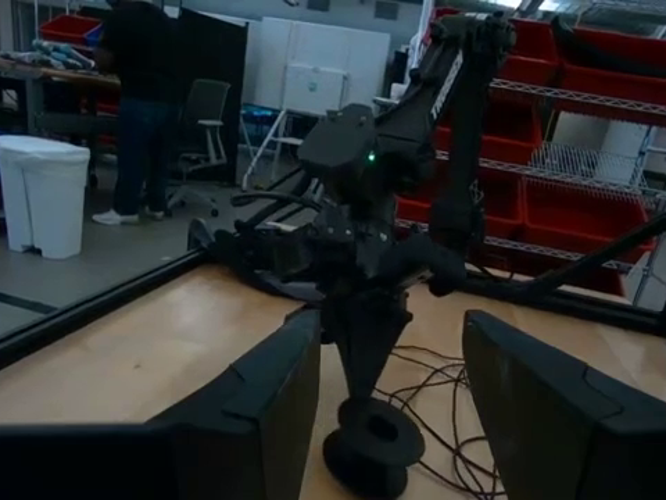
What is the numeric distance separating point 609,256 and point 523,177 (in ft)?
4.598

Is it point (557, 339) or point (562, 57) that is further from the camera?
point (562, 57)

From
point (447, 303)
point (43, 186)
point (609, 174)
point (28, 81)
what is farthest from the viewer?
point (28, 81)

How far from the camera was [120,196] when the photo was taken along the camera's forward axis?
3.191 metres

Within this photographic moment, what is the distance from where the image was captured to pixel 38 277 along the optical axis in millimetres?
2257

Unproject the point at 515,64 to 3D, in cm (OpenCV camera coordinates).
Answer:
(73.7, -74.8, 177.7)

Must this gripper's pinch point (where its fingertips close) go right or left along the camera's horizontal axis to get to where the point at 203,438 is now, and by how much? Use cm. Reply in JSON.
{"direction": "left", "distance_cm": 2.8}

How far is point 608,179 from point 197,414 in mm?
2265

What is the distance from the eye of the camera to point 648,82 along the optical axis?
1.590 m

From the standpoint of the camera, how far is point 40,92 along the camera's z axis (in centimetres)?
300.3

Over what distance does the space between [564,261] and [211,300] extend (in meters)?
1.704

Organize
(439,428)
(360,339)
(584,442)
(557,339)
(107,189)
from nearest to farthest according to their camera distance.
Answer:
(584,442), (360,339), (439,428), (557,339), (107,189)

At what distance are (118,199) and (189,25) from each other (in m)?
1.424

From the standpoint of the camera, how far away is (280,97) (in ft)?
15.109

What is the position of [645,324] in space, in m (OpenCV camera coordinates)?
(0.490, 0.116, 0.673)

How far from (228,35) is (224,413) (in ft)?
13.741

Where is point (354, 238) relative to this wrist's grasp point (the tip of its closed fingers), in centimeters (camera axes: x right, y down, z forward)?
(0.2, -2.9, 25.5)

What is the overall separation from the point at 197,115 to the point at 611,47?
2.779 m

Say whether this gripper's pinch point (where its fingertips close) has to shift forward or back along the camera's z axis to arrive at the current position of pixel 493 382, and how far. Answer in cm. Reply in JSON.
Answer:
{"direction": "back", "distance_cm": 2.1}

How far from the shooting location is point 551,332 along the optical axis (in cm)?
62.6

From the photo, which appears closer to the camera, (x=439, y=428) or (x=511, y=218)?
(x=439, y=428)

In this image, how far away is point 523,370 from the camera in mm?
76

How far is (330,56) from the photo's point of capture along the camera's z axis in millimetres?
4400

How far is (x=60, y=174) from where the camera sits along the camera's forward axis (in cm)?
236.2

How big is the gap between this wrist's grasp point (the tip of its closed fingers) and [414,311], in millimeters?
536

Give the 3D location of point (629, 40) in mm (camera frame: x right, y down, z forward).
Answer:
(1182, -834, 1725)

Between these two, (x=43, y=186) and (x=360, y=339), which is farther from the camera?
(x=43, y=186)
